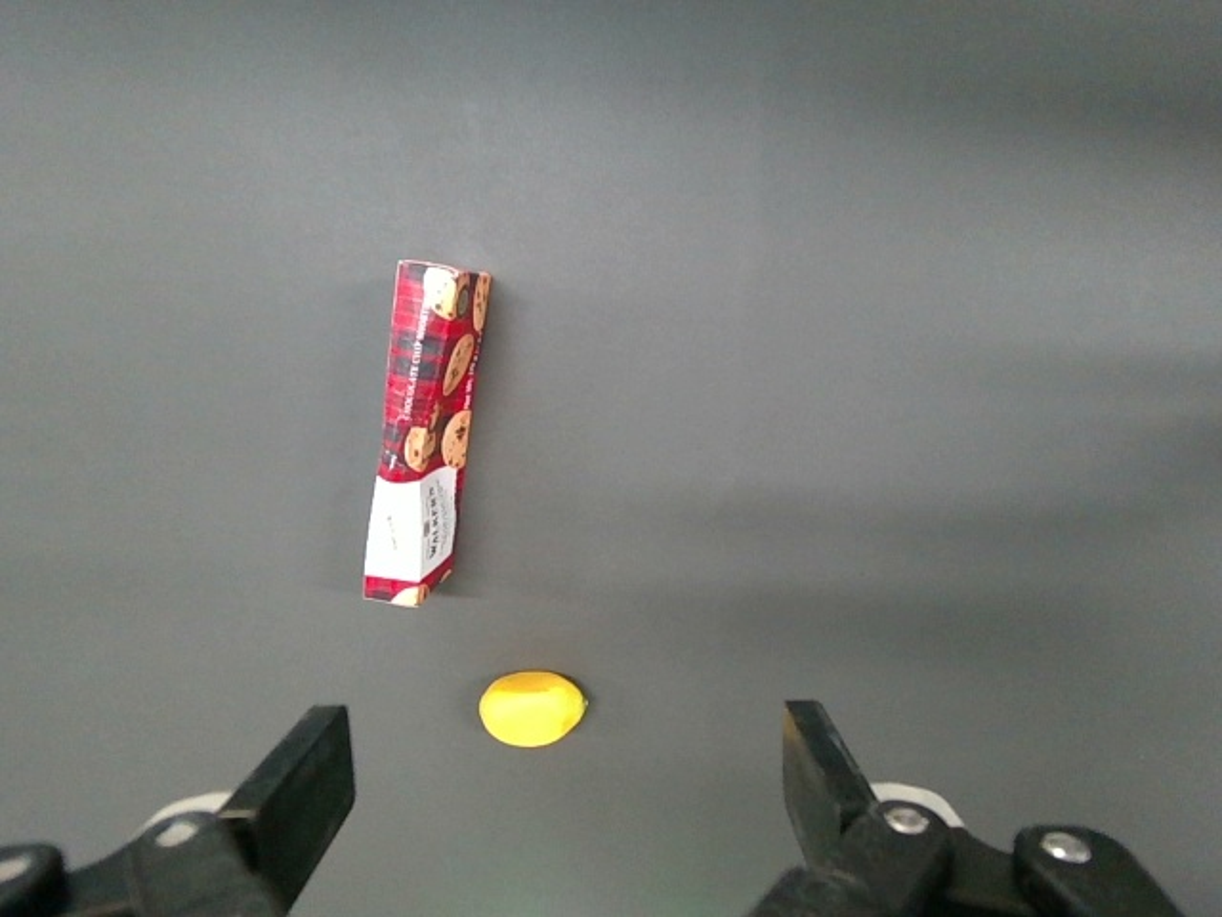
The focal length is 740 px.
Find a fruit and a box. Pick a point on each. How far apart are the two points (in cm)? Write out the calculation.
Fruit: at (533, 705), depth ~ 56.7 cm
Box: at (424, 432), depth ~ 48.9 cm
Offset in the image plane ~ 21.5 cm
Depth offset = 56.7 - 48.9 = 7.8 cm
Distance = sqrt(offset in the image plane**2 + depth offset**2) = sqrt(21.5**2 + 7.8**2) = 22.9 cm
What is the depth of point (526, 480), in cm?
56.9
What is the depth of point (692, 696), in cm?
60.9
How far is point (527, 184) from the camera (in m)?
0.521
